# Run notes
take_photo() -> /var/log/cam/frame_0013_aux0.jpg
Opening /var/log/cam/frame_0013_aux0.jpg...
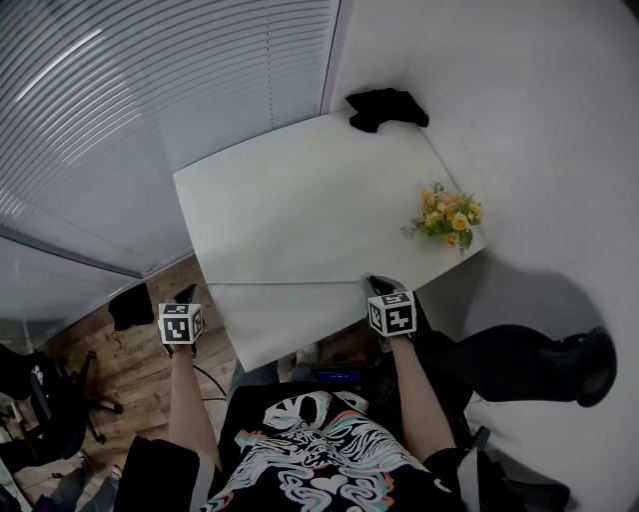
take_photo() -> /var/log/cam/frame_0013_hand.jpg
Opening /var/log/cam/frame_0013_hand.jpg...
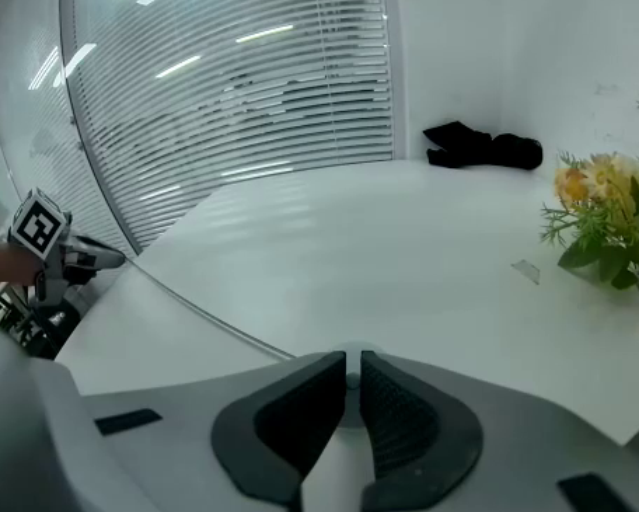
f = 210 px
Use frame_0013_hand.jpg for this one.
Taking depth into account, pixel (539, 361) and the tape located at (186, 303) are 11.8 inches apart.
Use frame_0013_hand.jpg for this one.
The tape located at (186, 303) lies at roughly 8.2 inches from the camera.
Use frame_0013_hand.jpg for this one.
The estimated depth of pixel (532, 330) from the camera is 3.9 inches.
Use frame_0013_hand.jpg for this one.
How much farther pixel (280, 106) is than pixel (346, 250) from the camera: 9.7 inches.
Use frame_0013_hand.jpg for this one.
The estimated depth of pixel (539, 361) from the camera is 3.2 inches.
